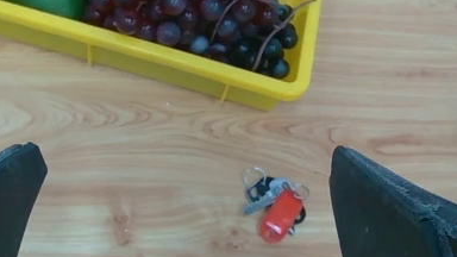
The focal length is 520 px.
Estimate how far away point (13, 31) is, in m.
0.463
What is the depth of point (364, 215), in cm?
12.0
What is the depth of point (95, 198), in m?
0.419
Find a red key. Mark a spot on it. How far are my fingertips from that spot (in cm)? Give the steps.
Where the fingertips would meet: pixel (180, 156), depth ≈ 14.9 cm
Red key: pixel (282, 213), depth ≈ 42.2 cm
Forward = object depth - fingertip depth = 42.2 - 14.9 = 27.3 cm
Right of the fingertips ≈ 8.1 cm
Down from the fingertips ≈ 7.9 cm
Total distance = sqrt(forward^2 + right^2 + down^2) = sqrt(27.3^2 + 8.1^2 + 7.9^2) = 29.6 cm
